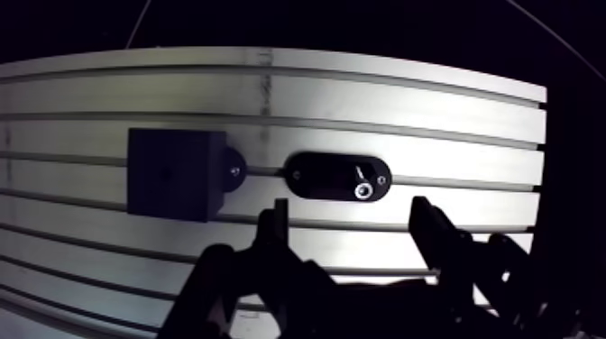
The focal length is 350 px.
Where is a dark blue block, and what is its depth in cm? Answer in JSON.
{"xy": [171, 172], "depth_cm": 27.3}
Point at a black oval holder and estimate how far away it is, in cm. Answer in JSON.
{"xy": [338, 177], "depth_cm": 32.5}
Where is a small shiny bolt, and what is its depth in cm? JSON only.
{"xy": [362, 190], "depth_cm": 29.8}
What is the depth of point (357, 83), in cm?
33.0
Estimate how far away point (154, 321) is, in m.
0.362
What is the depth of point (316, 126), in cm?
34.2
